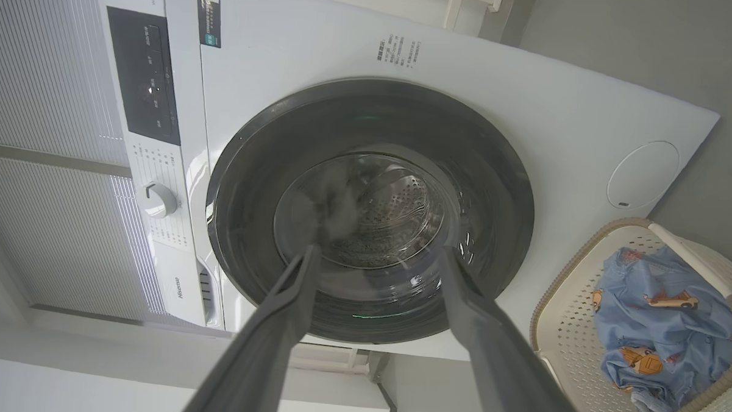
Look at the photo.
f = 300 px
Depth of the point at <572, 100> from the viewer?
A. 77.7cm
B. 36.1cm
B
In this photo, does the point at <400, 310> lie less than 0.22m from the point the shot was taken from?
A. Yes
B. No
B
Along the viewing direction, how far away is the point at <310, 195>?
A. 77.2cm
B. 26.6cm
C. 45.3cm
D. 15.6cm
C
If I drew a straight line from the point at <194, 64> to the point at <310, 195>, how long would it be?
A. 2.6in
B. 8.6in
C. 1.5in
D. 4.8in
B
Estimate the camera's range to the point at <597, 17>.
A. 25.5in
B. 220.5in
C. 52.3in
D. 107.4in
A
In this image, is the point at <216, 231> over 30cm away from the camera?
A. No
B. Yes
B
